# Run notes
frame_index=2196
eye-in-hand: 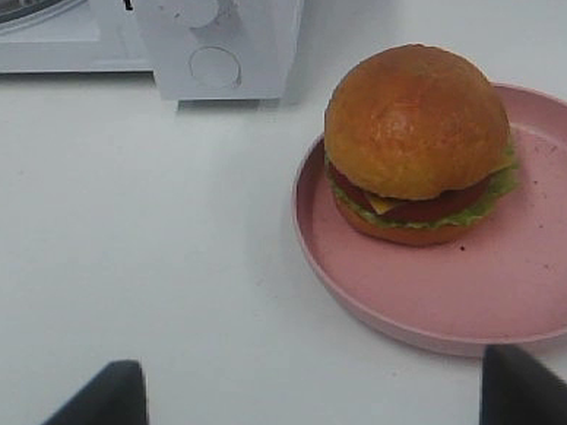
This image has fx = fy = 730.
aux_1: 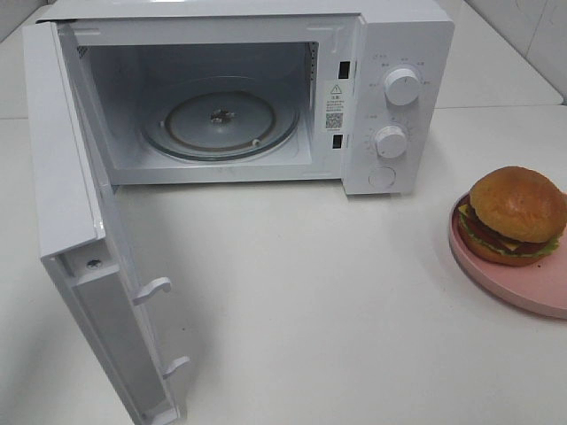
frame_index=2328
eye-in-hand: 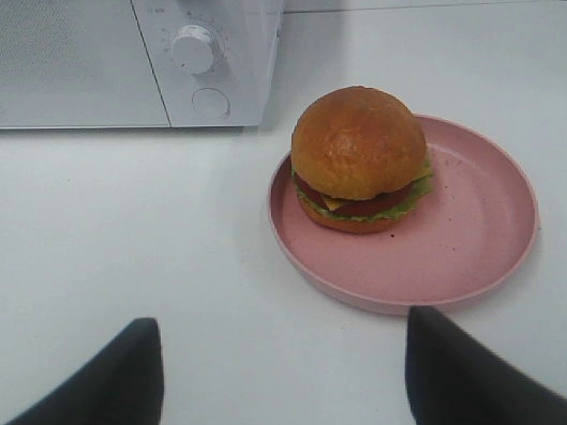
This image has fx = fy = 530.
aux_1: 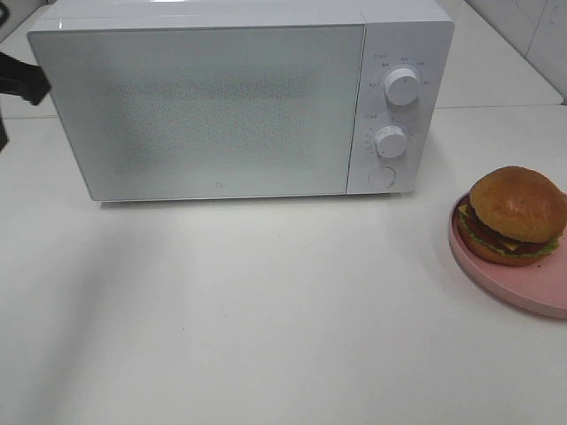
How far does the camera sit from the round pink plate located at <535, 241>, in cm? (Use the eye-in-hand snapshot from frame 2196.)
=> 43.7 cm from the camera.
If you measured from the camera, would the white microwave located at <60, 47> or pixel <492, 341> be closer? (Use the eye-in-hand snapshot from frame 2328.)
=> Going with pixel <492, 341>.
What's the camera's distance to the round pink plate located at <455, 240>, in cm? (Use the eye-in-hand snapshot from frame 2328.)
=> I'd say 43.5 cm.
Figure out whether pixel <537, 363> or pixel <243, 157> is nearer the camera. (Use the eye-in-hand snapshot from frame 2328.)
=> Pixel <537, 363> is closest.
